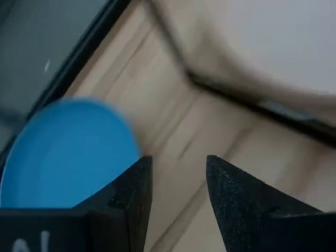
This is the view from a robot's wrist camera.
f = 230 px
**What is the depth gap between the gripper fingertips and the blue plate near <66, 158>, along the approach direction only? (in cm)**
16.7 cm.

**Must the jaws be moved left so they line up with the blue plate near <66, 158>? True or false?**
True.

